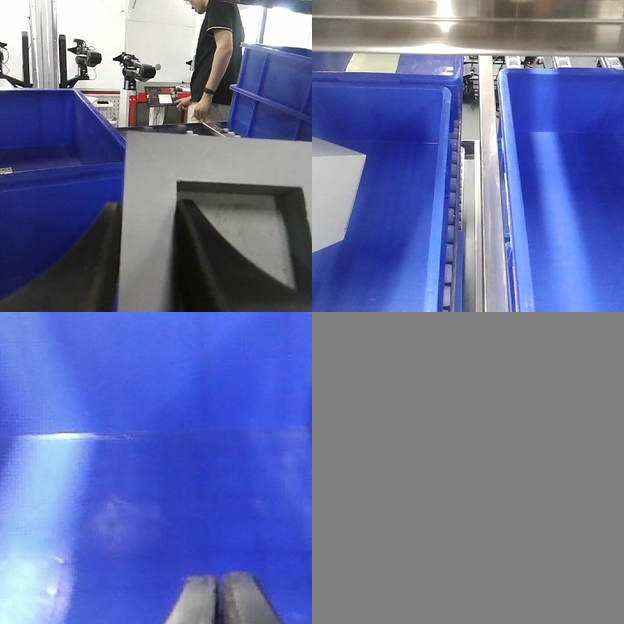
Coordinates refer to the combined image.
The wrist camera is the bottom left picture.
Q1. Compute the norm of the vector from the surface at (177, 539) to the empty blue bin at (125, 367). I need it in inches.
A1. 6.2 in.

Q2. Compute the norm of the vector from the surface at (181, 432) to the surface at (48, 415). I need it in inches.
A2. 4.3 in.

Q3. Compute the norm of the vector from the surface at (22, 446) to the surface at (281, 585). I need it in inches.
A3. 10.1 in.

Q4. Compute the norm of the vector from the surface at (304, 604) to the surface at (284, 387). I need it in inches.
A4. 8.1 in.

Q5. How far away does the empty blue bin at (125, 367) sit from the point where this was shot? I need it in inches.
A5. 19.9 in.

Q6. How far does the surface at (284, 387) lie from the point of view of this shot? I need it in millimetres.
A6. 507 mm.

